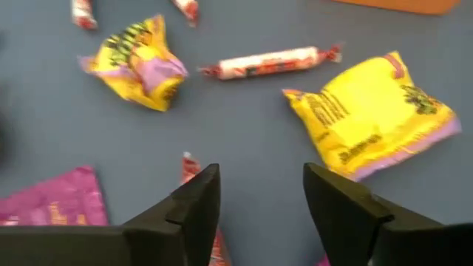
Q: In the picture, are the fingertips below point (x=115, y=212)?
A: No.
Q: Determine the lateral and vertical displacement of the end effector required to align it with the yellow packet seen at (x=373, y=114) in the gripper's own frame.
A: Just 6.1 centimeters right and 2.3 centimeters up.
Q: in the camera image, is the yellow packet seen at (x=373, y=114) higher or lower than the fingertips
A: In the camera image, the yellow packet seen at (x=373, y=114) appears higher than the fingertips.
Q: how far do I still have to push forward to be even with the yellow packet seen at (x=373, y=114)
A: Roughly 2.5 centimeters ahead of the tips.
